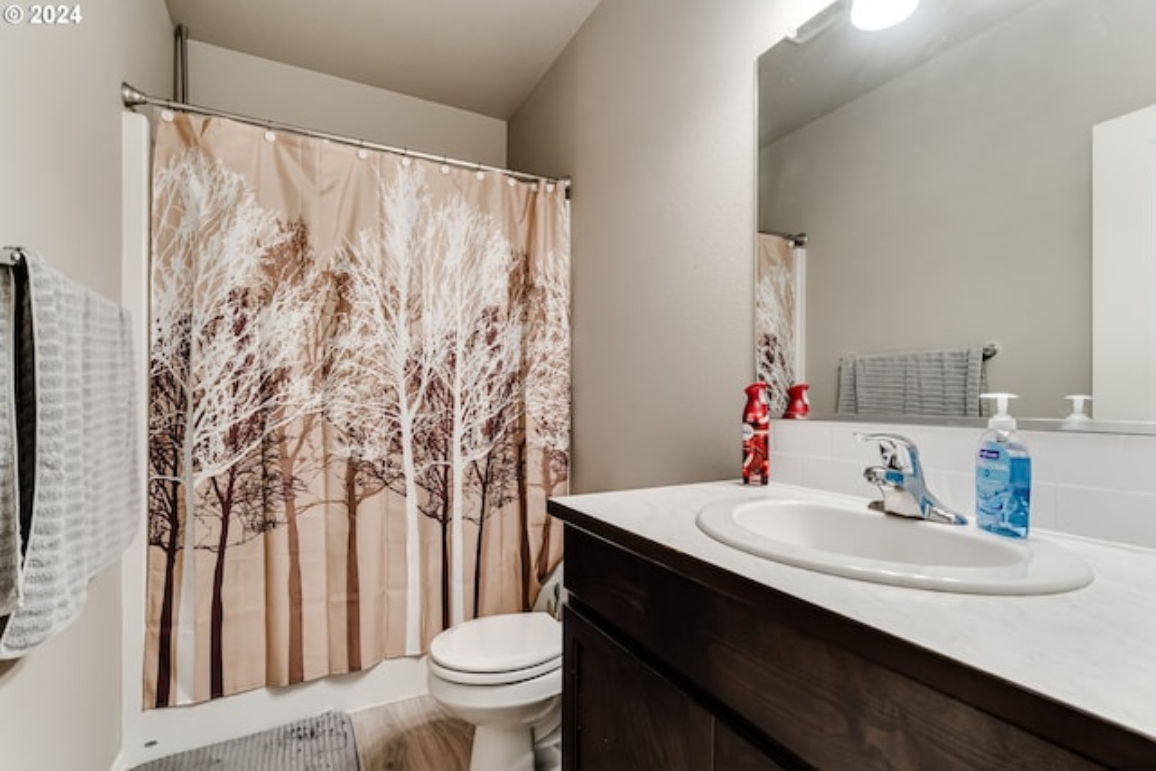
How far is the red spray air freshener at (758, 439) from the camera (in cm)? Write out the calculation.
Edge pixels: (756, 381), (756, 484)
Actual span: about 23.2 cm
Span in pixels = 484 - 381 = 103 px
Focal length: about 540 px
Depth = focal length * actual span / span in pixels = 540 * 23.2 / 103 = 121.6 cm
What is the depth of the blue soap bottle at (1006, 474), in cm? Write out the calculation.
Edge pixels: (1003, 393), (1002, 536)
Actual span: about 20.8 cm
Span in pixels = sqrt((1003 - 1002)^2 + (536 - 393)^2) = 143 px
Depth = focal length * actual span / span in pixels = 540 * 20.8 / 143 = 78.5 cm
